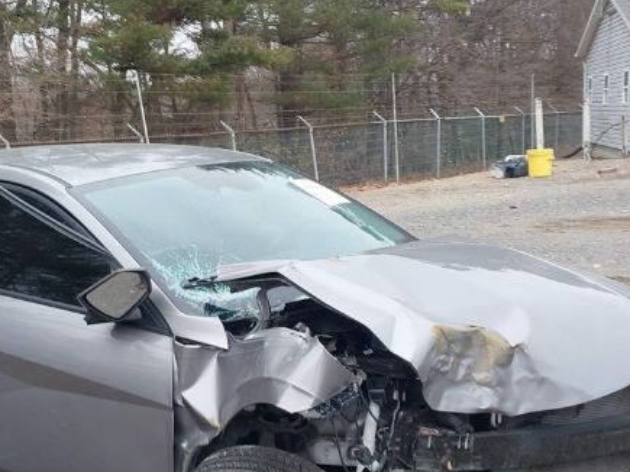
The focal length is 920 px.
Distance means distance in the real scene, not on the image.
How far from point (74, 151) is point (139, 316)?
1.44 meters

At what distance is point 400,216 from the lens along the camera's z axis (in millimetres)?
15713

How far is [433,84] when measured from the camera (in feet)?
117

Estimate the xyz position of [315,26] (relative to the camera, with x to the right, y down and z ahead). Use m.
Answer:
(-0.06, -6.06, 27.72)

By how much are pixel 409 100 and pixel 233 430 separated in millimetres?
31109

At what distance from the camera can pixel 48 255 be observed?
3.59 metres

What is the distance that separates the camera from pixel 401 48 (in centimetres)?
3352

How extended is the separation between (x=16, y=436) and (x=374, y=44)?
26.5m

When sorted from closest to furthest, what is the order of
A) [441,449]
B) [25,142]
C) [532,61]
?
[441,449]
[25,142]
[532,61]

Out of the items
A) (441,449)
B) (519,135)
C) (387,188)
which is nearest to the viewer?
(441,449)

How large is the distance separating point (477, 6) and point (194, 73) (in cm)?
2064

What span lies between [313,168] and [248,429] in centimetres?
1876

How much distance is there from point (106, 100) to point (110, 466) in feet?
55.6

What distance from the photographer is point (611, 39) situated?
101 feet

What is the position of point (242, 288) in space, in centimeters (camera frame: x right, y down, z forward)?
(-27, 20, 340)

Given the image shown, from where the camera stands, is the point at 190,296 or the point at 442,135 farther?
the point at 442,135

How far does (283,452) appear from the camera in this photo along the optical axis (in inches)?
120

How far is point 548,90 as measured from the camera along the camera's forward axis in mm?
41535

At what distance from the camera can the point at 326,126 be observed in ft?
74.7

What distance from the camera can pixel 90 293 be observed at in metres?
3.07

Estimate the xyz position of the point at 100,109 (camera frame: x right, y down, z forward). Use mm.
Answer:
(-4520, -2673, 19337)

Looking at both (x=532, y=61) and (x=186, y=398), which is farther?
(x=532, y=61)

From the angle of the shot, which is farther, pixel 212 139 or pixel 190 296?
pixel 212 139
